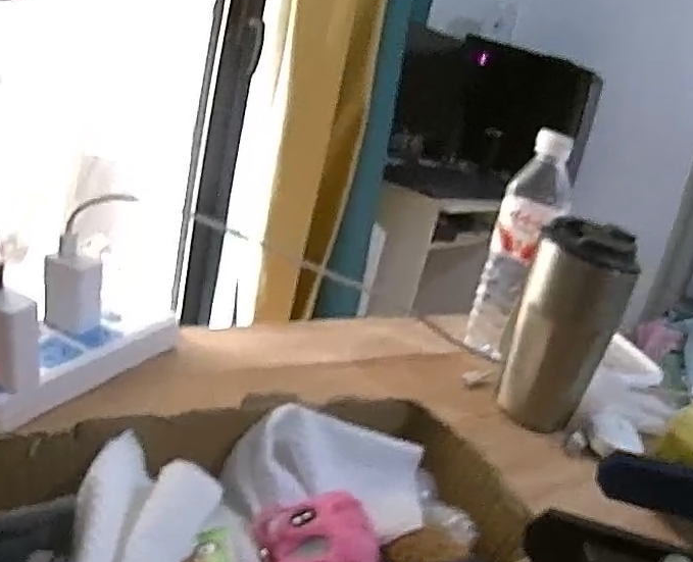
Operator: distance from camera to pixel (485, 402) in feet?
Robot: Approx. 1.7 ft.
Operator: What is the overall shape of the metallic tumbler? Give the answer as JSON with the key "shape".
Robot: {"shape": "cylindrical"}
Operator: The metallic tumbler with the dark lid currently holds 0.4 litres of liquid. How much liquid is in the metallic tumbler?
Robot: The metallic tumbler holds 0.4 litres of liquid.
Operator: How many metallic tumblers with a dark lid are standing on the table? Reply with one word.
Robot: One
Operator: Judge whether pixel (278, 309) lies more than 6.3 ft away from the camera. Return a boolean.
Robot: False
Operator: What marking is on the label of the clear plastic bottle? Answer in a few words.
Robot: Red markings on white
